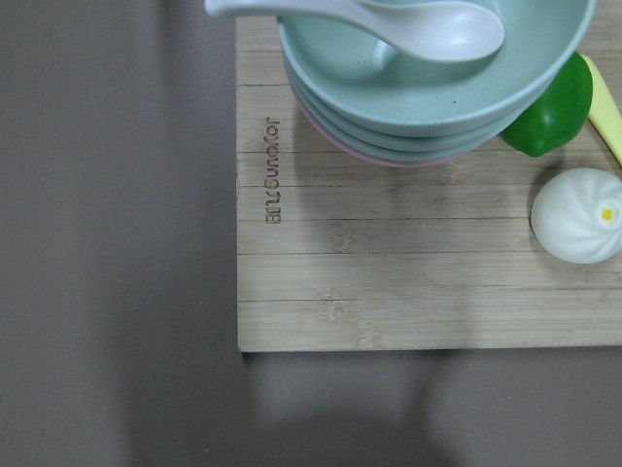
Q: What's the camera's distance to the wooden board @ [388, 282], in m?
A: Its depth is about 0.297 meters.
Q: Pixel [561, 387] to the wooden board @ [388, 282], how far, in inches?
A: About 5.6 inches apart.
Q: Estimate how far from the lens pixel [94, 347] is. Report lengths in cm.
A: About 30.8 centimeters from the camera.
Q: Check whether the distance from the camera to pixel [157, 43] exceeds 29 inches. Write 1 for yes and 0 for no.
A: 0
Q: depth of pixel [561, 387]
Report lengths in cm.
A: I'd estimate 31.0 centimeters.
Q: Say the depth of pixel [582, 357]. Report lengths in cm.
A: About 31.0 centimeters from the camera.
